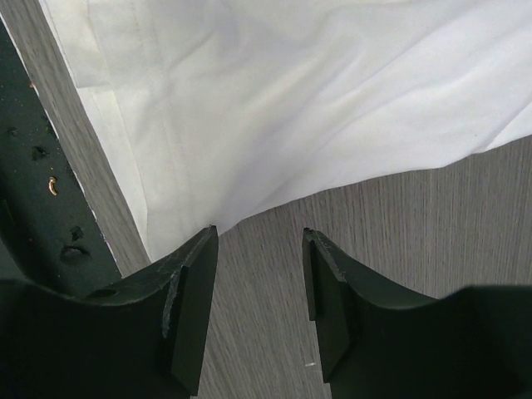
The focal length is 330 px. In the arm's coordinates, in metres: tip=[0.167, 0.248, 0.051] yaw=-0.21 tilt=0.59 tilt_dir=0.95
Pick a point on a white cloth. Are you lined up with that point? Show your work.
White cloth: pixel (233, 108)
Spot straight below the gripper: (249, 216)
Gap right in the picture ≈ -0.007 m
Gap up in the picture ≈ 0.056 m
Picture right, in the arm's axes = (cos(yaw), sin(yaw)) = (cos(-0.21), sin(-0.21)) = (0.978, -0.208)
Picture up, in the arm's axes = (-sin(yaw), cos(yaw)) = (0.208, 0.978)
Move = gap right × picture right + gap up × picture up = -0.007 × (0.978, -0.208) + 0.056 × (0.208, 0.978) = (0.005, 0.056) m
New position = tip + move = (0.167, 0.248) + (0.005, 0.056) = (0.172, 0.304) m
Distance to move = √(0.005² + 0.056²) = 0.056 m
Lined up (within 0.02 m)? 0.056 ≥ 0.02, so no
